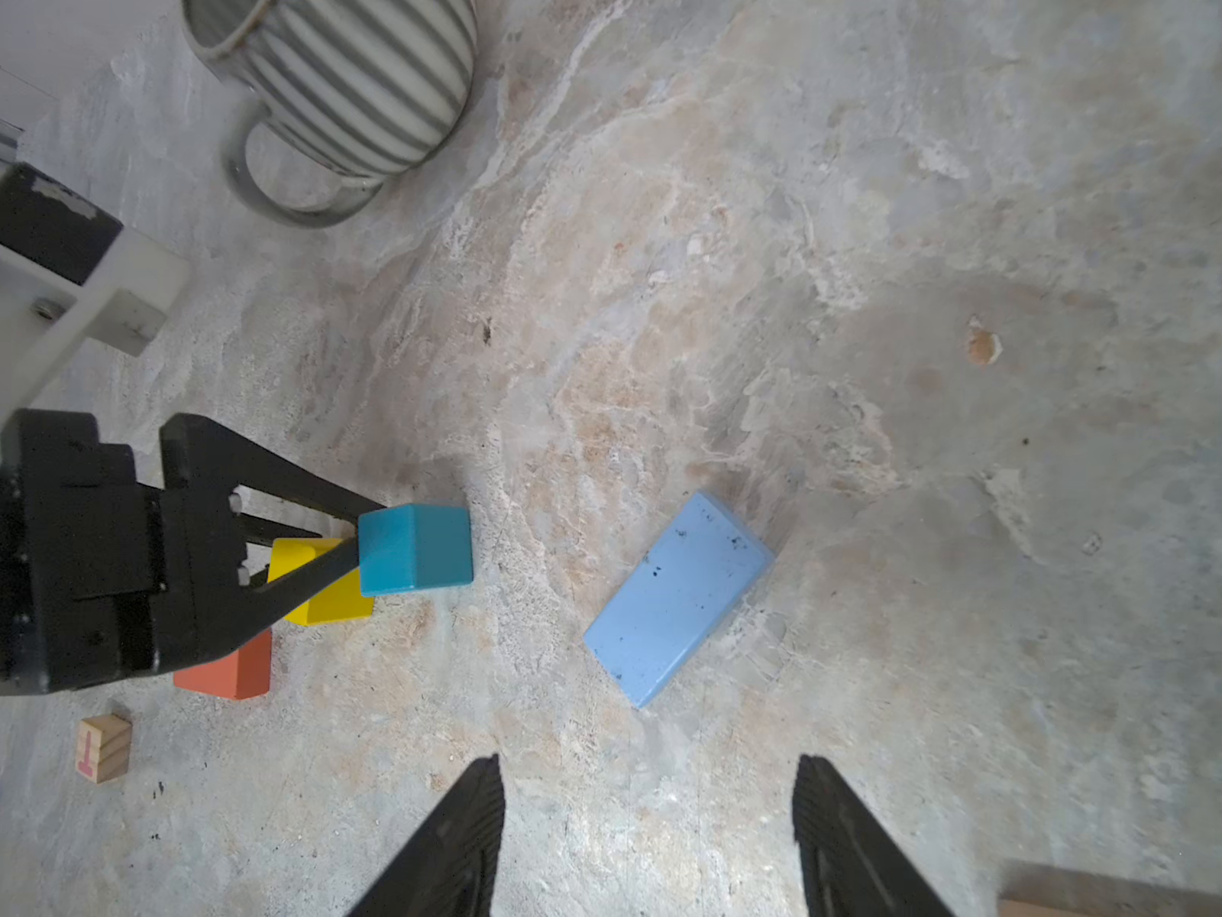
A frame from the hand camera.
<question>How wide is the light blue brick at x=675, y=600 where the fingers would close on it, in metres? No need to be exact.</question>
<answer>About 0.03 metres.</answer>
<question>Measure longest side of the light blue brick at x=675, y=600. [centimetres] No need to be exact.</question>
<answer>About 6 centimetres.</answer>
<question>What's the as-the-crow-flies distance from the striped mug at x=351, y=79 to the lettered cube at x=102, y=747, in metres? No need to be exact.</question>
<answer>About 0.38 metres.</answer>
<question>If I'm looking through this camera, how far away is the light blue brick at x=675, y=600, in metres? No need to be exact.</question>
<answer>About 0.16 metres.</answer>
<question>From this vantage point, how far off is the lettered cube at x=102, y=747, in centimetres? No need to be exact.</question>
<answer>About 31 centimetres.</answer>
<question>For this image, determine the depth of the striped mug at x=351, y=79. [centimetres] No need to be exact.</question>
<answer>About 18 centimetres.</answer>
